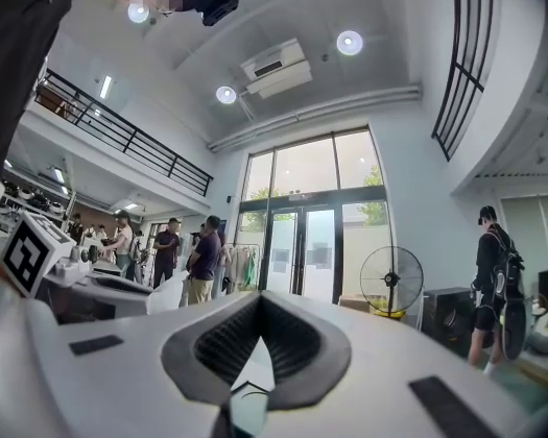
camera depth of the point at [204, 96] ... 3.87 m.
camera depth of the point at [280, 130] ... 4.30 m.
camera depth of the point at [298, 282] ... 3.17 m.
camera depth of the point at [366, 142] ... 3.40 m.
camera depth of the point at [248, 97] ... 3.98 m.
